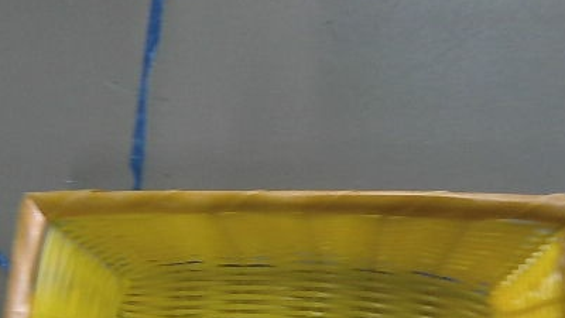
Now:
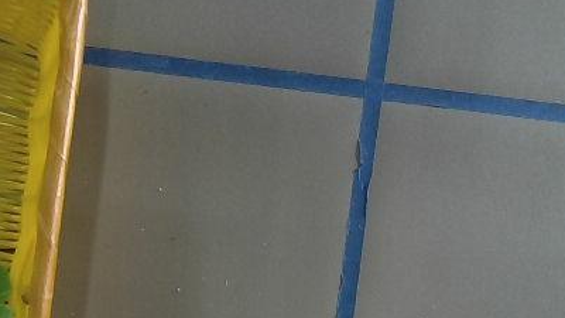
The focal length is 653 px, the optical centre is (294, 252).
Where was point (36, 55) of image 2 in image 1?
[485, 291]
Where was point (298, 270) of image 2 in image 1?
out of view
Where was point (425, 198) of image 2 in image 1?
out of view
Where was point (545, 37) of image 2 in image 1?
out of view
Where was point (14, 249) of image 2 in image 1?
out of view
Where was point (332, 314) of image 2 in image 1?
out of view
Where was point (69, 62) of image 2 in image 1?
out of view
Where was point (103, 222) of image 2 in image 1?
out of view
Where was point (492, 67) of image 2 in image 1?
out of view
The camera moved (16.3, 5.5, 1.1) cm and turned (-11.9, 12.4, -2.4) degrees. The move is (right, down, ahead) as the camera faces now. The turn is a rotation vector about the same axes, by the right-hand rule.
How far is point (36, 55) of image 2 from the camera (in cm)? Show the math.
Match in image 1: (485, 291)
Lens distortion: small
Without the rotation = (485, 291) rotated by (11.9, -12.4, 2.4) degrees = (340, 160)
Shift in x = 340 - 36 = 304 px
Pixels from centre = 340 - 294 = 46 px
Depth = (focal length × move right - pixels from centre × move ahead) / shift = (653 × 16.3 - 46 × 1.1) / 304 = (10643.9 - 50.6) / 304 = 10593.3 / 304 = 34.8 cm
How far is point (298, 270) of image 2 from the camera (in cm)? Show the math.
Match in image 1: out of view, so can't triangulate
Depth ≈ 37.2 cm
